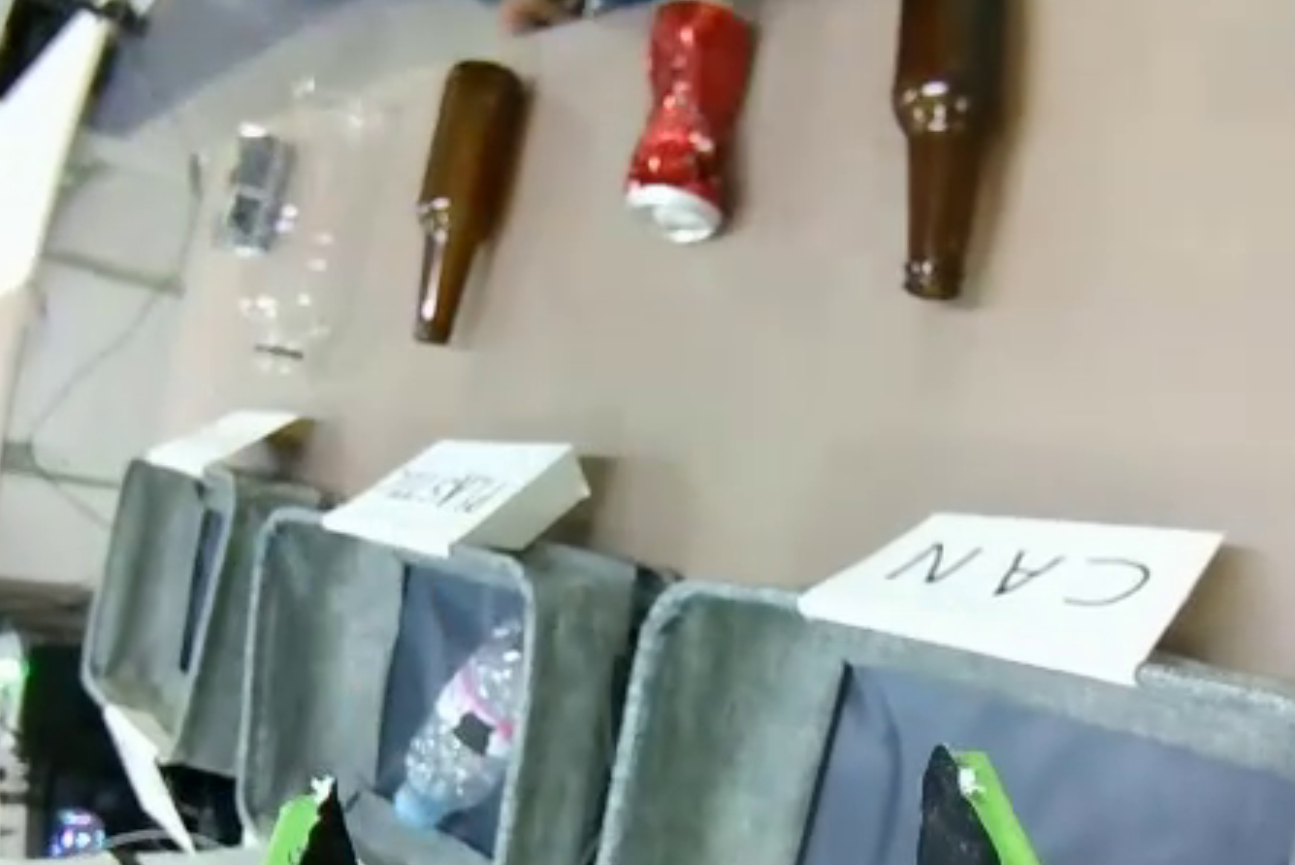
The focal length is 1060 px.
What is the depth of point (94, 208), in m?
3.587
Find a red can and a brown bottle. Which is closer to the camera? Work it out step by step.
Red can: at (699, 36), depth ≈ 52.2 cm
Brown bottle: at (481, 112), depth ≈ 66.2 cm
Depths: 52.2 < 66.2
Answer: red can
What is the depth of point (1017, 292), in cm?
43.0
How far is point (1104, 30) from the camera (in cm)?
40.3
